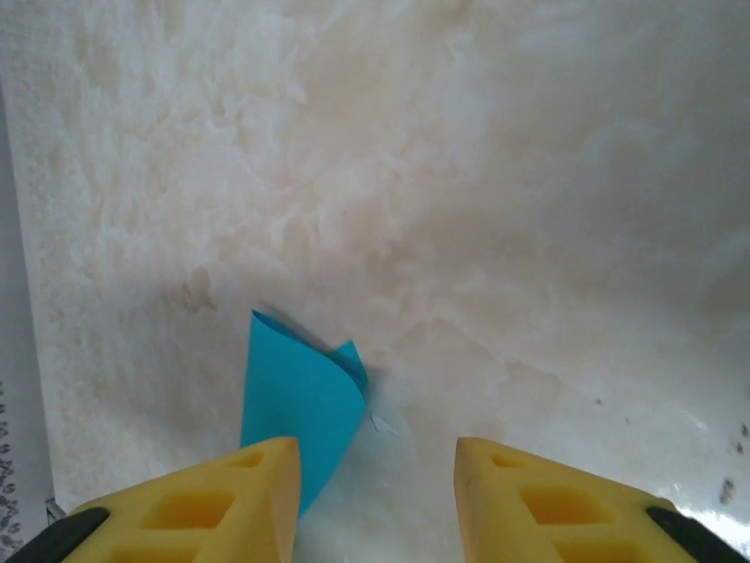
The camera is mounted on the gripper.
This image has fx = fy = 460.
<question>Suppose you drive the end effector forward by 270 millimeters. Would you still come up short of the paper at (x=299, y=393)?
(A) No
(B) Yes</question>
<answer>(A)</answer>
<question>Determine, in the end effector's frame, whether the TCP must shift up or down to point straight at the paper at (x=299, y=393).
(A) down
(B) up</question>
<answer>(A)</answer>
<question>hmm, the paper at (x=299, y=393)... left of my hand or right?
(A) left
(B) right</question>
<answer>(A)</answer>
